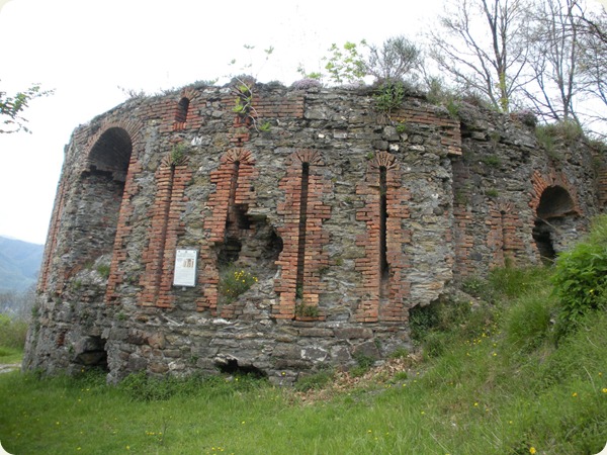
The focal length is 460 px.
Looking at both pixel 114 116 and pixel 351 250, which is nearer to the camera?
pixel 351 250

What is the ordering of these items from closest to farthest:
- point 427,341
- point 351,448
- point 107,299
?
point 351,448 → point 427,341 → point 107,299

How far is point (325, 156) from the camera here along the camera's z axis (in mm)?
8000

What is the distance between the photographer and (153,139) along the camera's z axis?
896 cm

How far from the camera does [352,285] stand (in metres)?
7.42

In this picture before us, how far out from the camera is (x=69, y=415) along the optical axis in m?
6.79

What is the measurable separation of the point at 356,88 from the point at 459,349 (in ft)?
16.0

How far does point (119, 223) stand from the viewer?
8.87 metres

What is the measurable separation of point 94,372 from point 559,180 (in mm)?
10330

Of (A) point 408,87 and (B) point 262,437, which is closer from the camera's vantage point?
(B) point 262,437

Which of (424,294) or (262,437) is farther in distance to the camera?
(424,294)

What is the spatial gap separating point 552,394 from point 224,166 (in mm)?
6082

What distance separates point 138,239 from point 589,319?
7172 mm

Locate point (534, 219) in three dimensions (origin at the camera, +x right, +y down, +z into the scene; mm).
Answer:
(4924, -162, 9711)

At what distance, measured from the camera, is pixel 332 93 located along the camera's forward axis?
8344 millimetres

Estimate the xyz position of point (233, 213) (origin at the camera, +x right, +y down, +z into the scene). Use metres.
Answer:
(-1.24, -0.24, 8.03)

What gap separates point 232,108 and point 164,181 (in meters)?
1.86

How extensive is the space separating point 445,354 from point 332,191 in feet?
10.3

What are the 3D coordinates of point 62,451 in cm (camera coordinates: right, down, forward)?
(-289, 268, 545)

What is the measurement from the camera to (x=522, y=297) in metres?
6.58

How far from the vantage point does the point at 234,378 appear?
7.15 m

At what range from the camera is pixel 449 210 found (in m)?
8.06

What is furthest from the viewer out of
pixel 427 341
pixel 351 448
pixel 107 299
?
pixel 107 299
